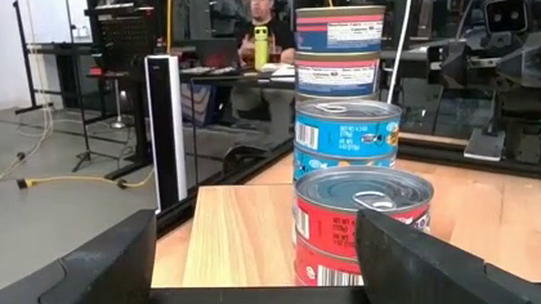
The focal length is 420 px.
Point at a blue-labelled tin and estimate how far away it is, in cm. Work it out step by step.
Location: (335, 75)
Edges: (297, 73), (375, 75)
Span in the image = sqrt((375 - 297)^2 + (75 - 73)^2) = 78 px
True span ≈ 7.4 cm
Distance from the camera = focal length * true span / span in the image = 420 * 7.4 / 78 = 39.8 cm
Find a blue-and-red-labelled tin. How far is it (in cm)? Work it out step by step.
Location: (338, 30)
Edges: (296, 31), (381, 28)
Span in the image = sqrt((381 - 296)^2 + (31 - 28)^2) = 85 px
True span ≈ 7.9 cm
Distance from the camera = focal length * true span / span in the image = 420 * 7.9 / 85 = 39.0 cm
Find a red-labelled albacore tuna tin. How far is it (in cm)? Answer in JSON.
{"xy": [338, 191], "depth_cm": 27.5}
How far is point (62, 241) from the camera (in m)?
2.135
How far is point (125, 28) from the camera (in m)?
2.460
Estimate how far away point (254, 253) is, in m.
0.375
